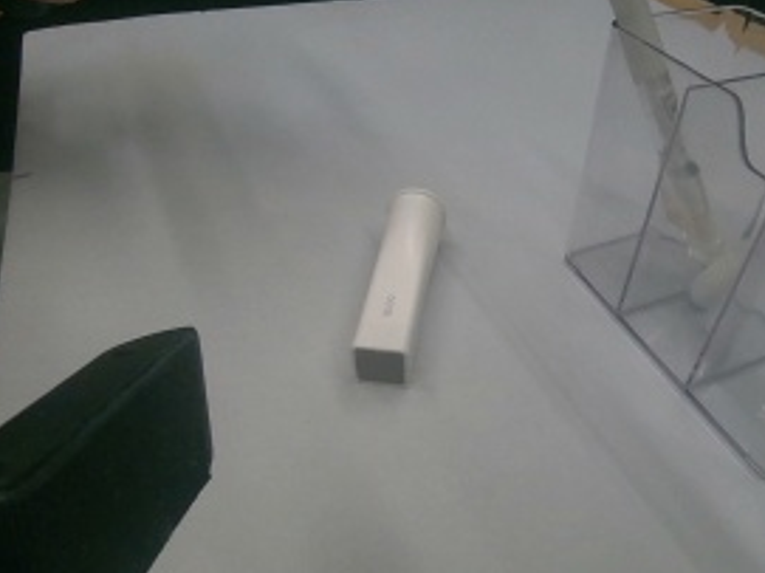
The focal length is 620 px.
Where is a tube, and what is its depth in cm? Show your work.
Location: (396, 286)
Endpoints: (370, 279), (425, 292)
Size in pixels = sqrt((425 - 370)^2 + (292 - 279)^2) = 57 px
Actual size ≈ 2.1 cm
Distance = focal length * actual size / size in pixels = 620 * 2.1 / 57 = 22.8 cm
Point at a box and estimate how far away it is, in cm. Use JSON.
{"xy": [752, 252], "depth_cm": 17.2}
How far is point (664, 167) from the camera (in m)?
0.197
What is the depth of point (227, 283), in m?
0.253
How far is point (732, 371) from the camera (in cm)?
19.4
